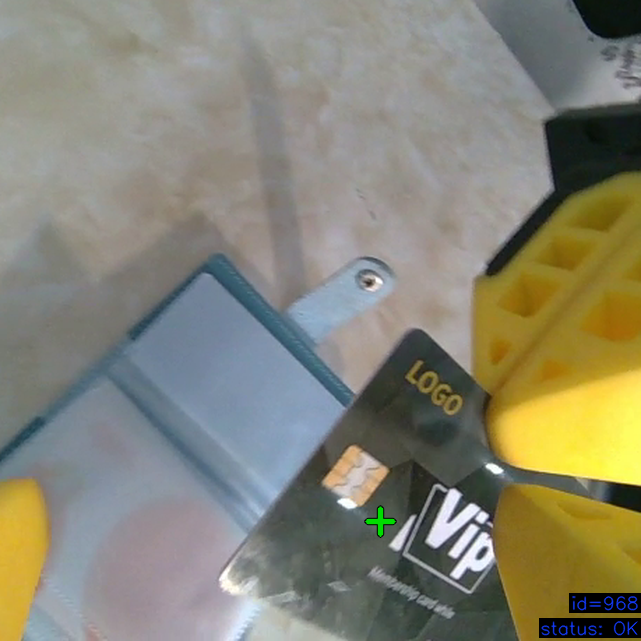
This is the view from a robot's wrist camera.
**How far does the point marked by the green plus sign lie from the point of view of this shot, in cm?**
Looks like 9.9 cm.

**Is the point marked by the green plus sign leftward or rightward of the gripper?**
I'd say right.

